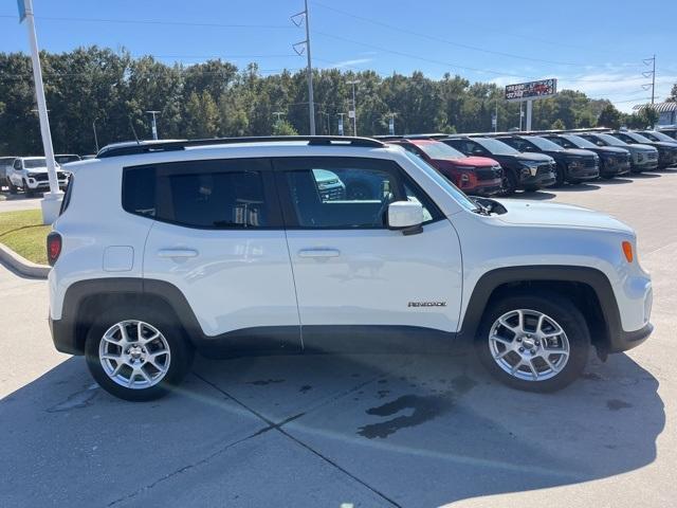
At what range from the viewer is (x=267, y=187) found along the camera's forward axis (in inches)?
151

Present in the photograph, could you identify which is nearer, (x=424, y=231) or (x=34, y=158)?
(x=424, y=231)

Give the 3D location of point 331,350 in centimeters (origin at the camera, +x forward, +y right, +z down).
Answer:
(387, -5, 70)

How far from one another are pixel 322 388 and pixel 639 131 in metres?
26.1

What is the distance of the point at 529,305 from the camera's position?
12.3ft

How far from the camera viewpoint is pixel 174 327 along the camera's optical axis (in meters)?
3.93

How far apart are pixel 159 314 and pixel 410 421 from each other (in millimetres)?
1935

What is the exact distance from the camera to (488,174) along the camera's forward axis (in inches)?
532

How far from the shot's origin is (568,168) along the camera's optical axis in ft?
55.2

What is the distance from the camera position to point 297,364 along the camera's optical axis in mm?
4535

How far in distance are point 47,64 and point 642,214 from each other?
7395cm

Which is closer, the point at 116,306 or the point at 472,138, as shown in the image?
the point at 116,306

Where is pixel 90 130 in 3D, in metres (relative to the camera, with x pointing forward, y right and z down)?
(70.69, -32.58, -16.18)

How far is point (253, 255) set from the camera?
3.73 metres

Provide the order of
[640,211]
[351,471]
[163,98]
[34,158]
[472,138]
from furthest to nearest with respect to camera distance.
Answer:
[163,98], [34,158], [472,138], [640,211], [351,471]

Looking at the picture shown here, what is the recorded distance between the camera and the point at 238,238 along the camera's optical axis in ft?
12.3

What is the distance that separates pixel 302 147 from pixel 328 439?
2.03 metres

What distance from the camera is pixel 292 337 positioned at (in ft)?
12.6

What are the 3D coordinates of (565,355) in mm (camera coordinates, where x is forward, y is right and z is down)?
(3770, 1589, 707)

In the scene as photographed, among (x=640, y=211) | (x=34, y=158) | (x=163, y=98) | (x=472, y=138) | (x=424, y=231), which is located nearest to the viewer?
(x=424, y=231)

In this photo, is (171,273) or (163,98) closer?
(171,273)

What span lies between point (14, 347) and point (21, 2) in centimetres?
969

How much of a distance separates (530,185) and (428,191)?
40.4ft
